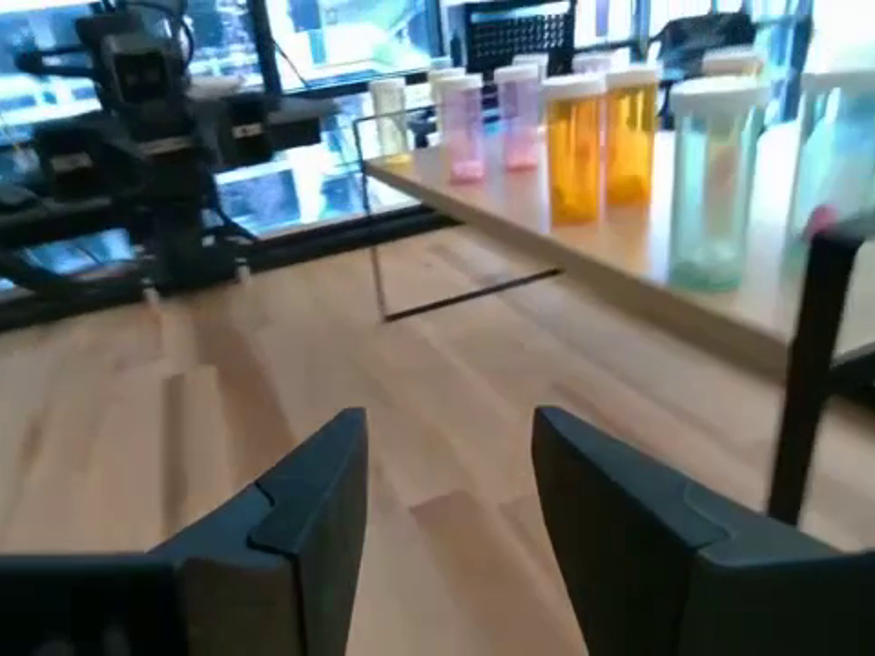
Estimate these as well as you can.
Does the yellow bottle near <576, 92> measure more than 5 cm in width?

nope

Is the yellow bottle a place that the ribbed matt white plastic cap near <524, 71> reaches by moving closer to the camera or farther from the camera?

closer

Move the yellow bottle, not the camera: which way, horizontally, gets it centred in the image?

left

